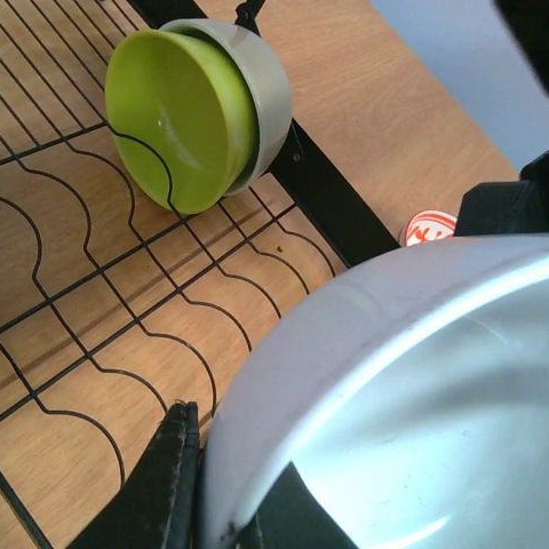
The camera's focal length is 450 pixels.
The gap from the gripper tips to the white bowl at 263,71 is around 0.228 m.
The three-part move needed to put the fingertips on the yellow-green bowl at 176,94 is 0.030 m to the left, 0.047 m up and 0.260 m forward.
